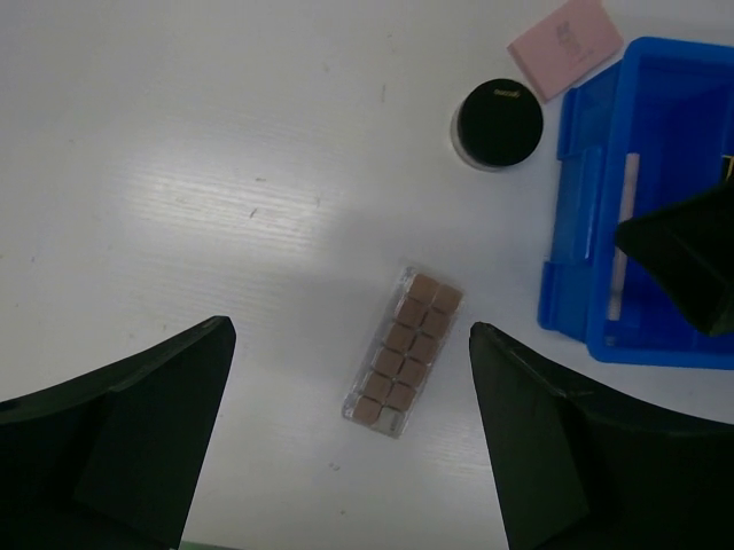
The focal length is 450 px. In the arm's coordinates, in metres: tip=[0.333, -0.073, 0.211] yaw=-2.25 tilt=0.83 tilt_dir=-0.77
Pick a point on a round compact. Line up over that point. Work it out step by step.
Round compact: pixel (498, 120)
Spot straight below the gripper: (336, 286)
Error right in the image ≈ 0.115 m
Error up in the image ≈ 0.120 m
Image right, in the arm's axes = (cos(yaw), sin(yaw)) = (cos(-2.25), sin(-2.25)) = (-0.628, -0.778)
Image up, in the arm's axes = (-sin(yaw), cos(yaw)) = (0.778, -0.628)
Move = error right × image right + error up × image up = 0.115 × (-0.628, -0.778) + 0.120 × (0.778, -0.628) = (0.021, -0.165) m
Target = tip + move = (0.333, -0.073) + (0.021, -0.165) = (0.354, -0.238) m
Length of the move = √(0.021² + (-0.165)²) = 0.166 m
Lined up to begin with (within 0.02 m)? 0.166 ≥ 0.02, so no
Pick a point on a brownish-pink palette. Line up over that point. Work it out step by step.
Brownish-pink palette: pixel (424, 304)
Spot straight below the gripper: (336, 286)
Error right in the image ≈ 0.067 m
Error up in the image ≈ -0.013 m
Image right, in the arm's axes = (cos(yaw), sin(yaw)) = (cos(-2.25), sin(-2.25)) = (-0.628, -0.778)
Image up, in the arm's axes = (-sin(yaw), cos(yaw)) = (0.778, -0.628)
Move = error right × image right + error up × image up = 0.067 × (-0.628, -0.778) + (-0.013) × (0.778, -0.628) = (-0.052, -0.044) m
Target = tip + move = (0.333, -0.073) + (-0.052, -0.044) = (0.281, -0.117) m
Length of the move = √((-0.052)² + (-0.044)²) = 0.068 m
Lined up to begin with (within 0.02 m)? 0.068 ≥ 0.02, so no
